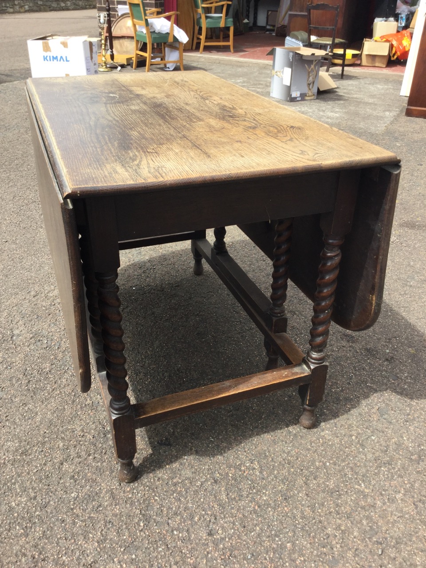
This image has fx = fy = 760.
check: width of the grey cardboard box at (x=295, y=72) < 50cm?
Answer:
Yes
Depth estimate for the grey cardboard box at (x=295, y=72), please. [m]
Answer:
4.287m
